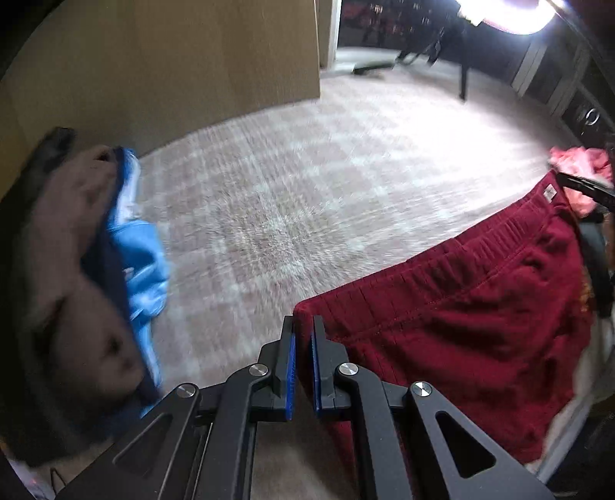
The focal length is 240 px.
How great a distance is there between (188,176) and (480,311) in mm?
260

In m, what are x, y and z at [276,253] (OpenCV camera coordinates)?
(-0.019, -0.004, 0.157)

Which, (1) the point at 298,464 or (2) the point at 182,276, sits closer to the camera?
(1) the point at 298,464

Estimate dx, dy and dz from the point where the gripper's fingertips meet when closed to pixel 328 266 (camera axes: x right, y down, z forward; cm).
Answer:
(1.5, -3.1, 2.3)

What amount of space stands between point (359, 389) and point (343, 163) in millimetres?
177

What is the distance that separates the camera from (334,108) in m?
0.23

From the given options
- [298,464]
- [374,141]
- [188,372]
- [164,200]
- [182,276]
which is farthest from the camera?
[374,141]

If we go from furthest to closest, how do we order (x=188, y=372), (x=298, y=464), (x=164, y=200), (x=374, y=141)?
(x=374, y=141) > (x=164, y=200) > (x=188, y=372) > (x=298, y=464)

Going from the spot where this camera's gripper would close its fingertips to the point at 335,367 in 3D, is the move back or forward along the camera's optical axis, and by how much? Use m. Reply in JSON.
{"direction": "back", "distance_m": 0.049}

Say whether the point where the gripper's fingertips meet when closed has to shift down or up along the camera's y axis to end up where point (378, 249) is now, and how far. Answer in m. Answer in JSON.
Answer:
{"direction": "up", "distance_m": 0.042}

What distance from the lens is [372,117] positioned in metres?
0.23

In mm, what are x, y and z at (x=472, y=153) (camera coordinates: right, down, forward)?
(204, -130, 215)

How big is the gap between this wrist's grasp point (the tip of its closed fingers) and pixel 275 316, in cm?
2.0

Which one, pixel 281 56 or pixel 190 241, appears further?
pixel 281 56

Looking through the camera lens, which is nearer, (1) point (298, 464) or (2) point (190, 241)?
(1) point (298, 464)

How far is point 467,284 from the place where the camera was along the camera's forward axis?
0.469 feet

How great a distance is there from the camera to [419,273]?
14.4 centimetres

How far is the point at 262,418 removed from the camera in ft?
0.21

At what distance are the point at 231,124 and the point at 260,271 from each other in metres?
0.17

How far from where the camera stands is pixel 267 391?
71 millimetres

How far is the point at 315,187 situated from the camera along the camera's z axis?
0.589 feet

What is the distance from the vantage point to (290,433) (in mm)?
112

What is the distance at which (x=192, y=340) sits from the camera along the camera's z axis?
0.434 feet

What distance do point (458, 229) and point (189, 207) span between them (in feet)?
0.73

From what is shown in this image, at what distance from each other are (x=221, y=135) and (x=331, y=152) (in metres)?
0.11

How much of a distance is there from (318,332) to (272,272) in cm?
6.1

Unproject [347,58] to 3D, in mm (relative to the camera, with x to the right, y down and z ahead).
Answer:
(74, -354, 302)
